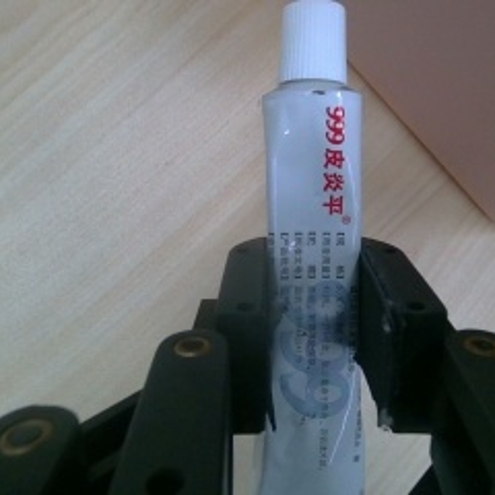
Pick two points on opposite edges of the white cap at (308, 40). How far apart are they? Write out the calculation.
Actual span ≈ 1.4 cm
Opposite edges: (282, 40), (344, 42)
Span in the image = √((344 - 282)² + (42 - 40)²) = 62 px
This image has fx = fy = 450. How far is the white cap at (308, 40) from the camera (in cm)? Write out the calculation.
Depth = focal length × actual span / span in the image = 450 × 1.4 / 62 = 10.2 cm
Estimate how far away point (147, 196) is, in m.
0.171
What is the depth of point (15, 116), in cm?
16.1
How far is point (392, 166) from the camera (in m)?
0.196
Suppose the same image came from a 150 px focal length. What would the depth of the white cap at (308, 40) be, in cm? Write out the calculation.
Depth = focal length × actual span / span in the image = 150 × 1.4 / 62 = 3.4 cm
